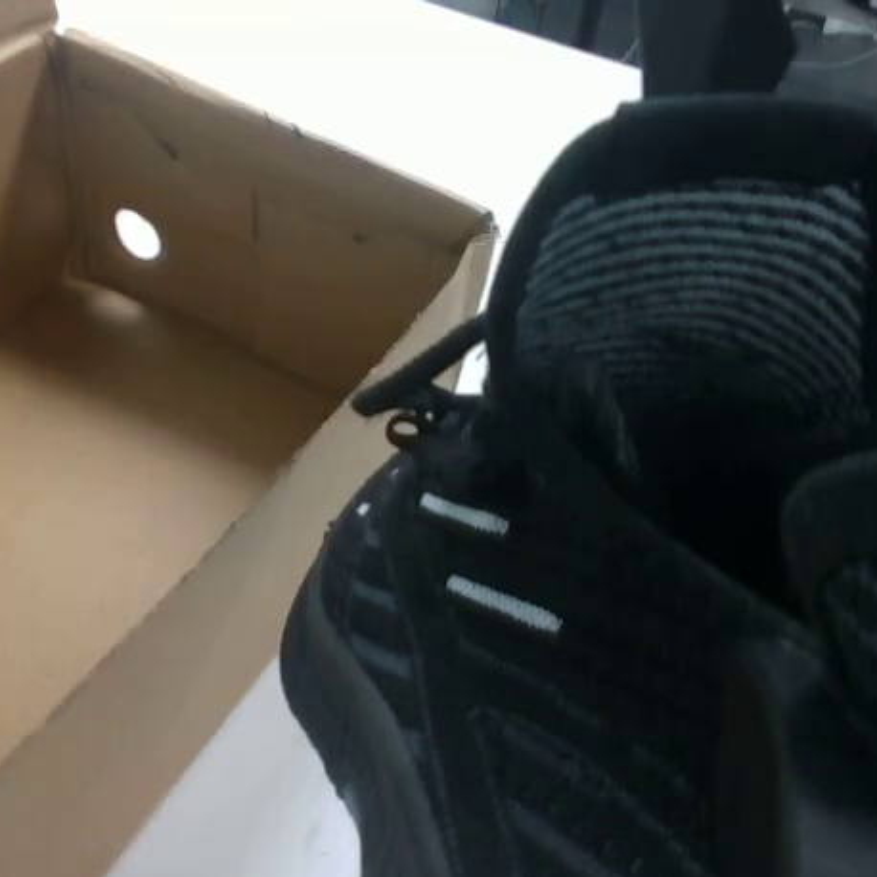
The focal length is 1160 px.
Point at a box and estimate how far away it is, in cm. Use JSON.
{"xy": [83, 450], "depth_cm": 49.3}
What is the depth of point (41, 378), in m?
0.517
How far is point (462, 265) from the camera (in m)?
0.413
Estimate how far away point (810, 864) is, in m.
0.069
